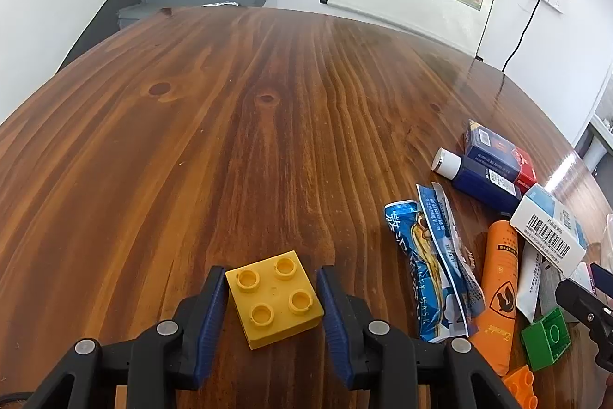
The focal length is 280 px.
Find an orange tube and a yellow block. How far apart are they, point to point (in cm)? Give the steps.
Orange tube: at (494, 337), depth ≈ 10.4 cm
Yellow block: at (275, 300), depth ≈ 10.0 cm
Offset in the image plane ≈ 12.4 cm
Depth offset = 10.4 − 10.0 = 0.4 cm
Total distance = √(offset in the image plane² + depth offset²) = √(12.4² + 0.4²) = 12.4 cm
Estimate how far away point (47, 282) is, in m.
0.119
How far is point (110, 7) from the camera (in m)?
1.235
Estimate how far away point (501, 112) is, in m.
0.327
